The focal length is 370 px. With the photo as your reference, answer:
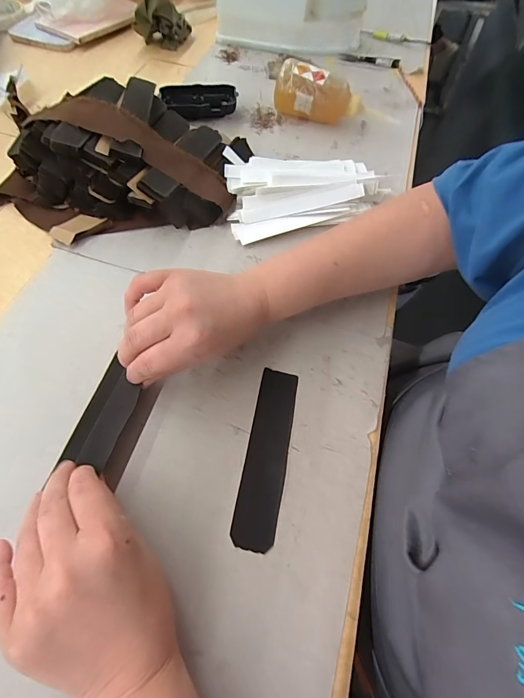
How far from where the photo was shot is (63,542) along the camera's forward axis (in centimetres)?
21.1

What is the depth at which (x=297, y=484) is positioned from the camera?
29.9 centimetres

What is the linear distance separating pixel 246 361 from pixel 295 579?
170 mm

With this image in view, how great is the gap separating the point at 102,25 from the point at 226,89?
0.28 m

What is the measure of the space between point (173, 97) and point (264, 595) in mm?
600

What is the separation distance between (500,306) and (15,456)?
384 mm

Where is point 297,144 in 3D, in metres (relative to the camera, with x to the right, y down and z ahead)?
(0.047, -0.285, 0.492)

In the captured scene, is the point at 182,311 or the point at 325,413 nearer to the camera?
the point at 182,311

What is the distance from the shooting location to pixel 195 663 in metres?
0.25

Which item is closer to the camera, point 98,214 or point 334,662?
point 334,662

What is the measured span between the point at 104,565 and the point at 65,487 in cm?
6.2

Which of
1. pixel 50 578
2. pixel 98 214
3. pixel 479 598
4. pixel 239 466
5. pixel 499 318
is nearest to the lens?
pixel 479 598

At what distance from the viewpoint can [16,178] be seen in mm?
407

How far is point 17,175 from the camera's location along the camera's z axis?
409 mm

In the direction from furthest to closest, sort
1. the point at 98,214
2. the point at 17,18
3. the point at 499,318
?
the point at 17,18, the point at 98,214, the point at 499,318

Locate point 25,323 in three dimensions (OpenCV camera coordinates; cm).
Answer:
(-23.0, -2.6, 34.4)

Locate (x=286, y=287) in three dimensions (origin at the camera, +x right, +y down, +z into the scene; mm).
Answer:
(20, -53, 311)

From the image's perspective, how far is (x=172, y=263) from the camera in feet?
1.28

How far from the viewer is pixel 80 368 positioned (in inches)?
13.00

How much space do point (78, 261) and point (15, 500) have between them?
23.1 centimetres

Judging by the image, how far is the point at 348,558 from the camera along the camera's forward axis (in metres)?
0.28

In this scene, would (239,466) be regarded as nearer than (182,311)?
No

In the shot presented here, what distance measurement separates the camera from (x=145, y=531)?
10.86 inches
